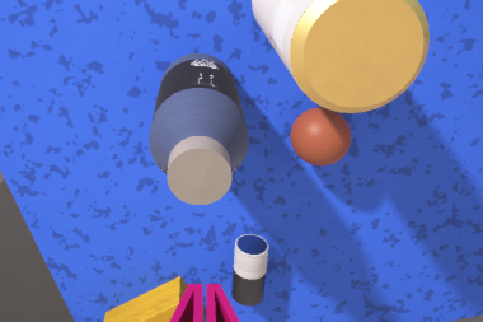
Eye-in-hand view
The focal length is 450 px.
Input: The block closer than 8 inches to the fingertips?
Output: No.
Input: tcp to the can along the approach axis, how far
Output: 2.8 inches from the fingertips.
Input: Relative to the gripper's current aim, how far over and up or down is the bottle?
Output: The move is 0.1 inches left and 0.3 inches up.
Input: on the wrist cam picture how far up or down is the can from where the fingers aim
Output: Jog 2.4 inches up.
Input: Which is nearer the gripper: the ball, or point (181, 237)?
Output: The answer is the ball.
Input: Robot self-check: advance 3 inches in gripper direction; still short of the bottle?
Output: Yes.
Input: Based on this wrist cam shot, is the battery left of where the TCP is now?
Output: No.
